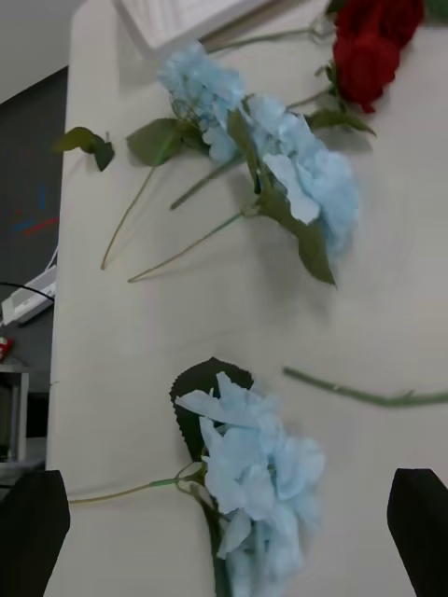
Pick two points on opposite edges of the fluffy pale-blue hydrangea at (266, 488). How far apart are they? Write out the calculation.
True size: about 14.0 cm
Endpoints: (238, 387), (290, 574)
Apparent size = sqrt((290 - 238)^2 + (574 - 387)^2) = 194 px
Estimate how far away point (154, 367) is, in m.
0.41
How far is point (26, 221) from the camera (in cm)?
189.2
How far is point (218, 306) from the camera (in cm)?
40.6
